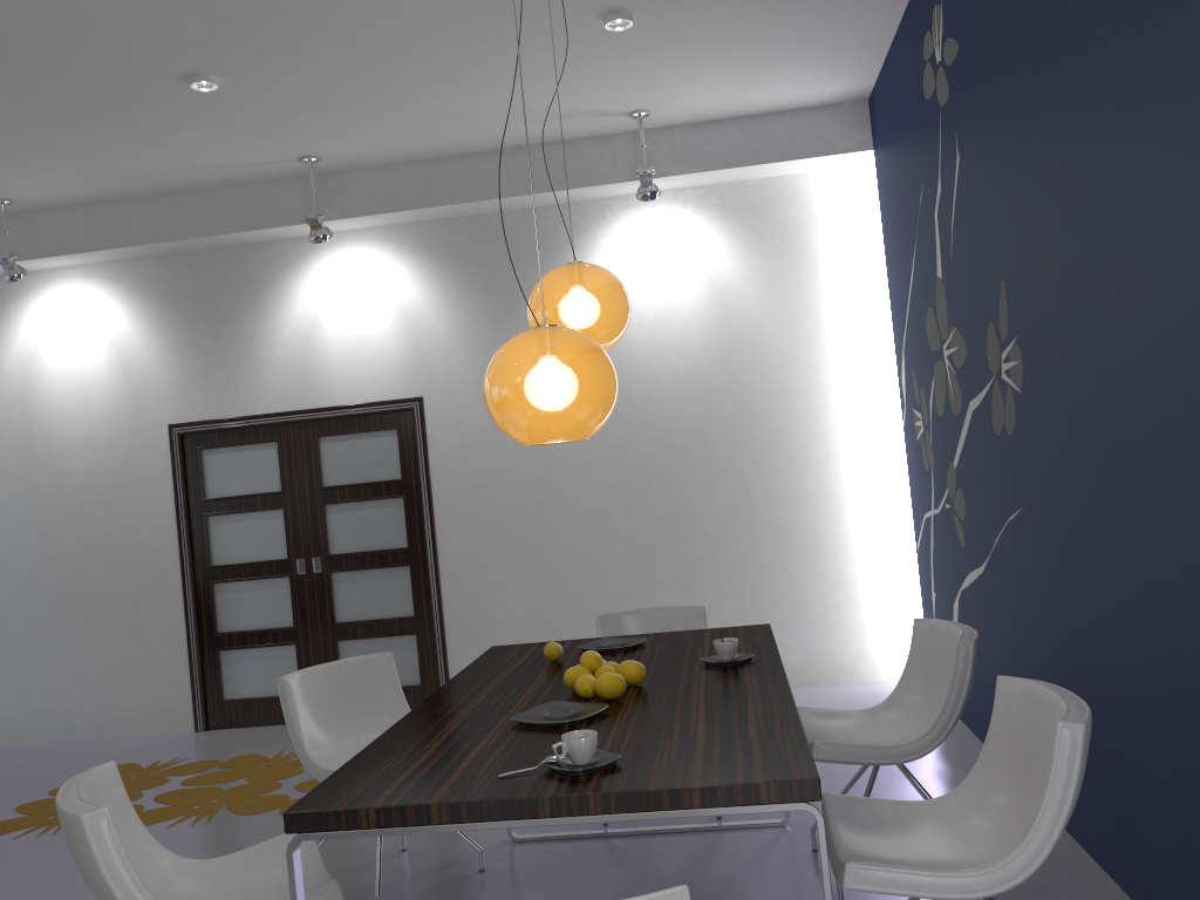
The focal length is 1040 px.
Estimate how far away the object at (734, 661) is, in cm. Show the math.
Edge pixels: (701, 660), (755, 655)
Real size ≈ 17.5 cm
Size in the image = √((755 - 701)² + (660 - 655)²) = 54 px
Distance = focal length × real size / size in the image = 1040 × 17.5 / 54 = 337.0 cm
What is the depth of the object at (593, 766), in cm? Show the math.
Edge pixels: (550, 772), (620, 754)
Real size ≈ 16.2 cm
Size in the image = √((620 - 550)² + (772 - 754)²) = 72 px
Distance = focal length × real size / size in the image = 1040 × 16.2 / 72 = 234.0 cm
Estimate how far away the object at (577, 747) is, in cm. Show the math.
Edge pixels: (552, 747), (596, 747)
Real size ≈ 9.8 cm
Size in the image = 596 - 552 = 44 px
Distance = focal length × real size / size in the image = 1040 × 9.8 / 44 = 231.6 cm
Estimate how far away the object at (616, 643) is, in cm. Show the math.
Edge pixels: (577, 646), (646, 641)
Real size ≈ 26.0 cm
Size in the image = √((646 - 577)² + (646 - 641)²) = 69 px
Distance = focal length × real size / size in the image = 1040 × 26.0 / 69 = 391.9 cm
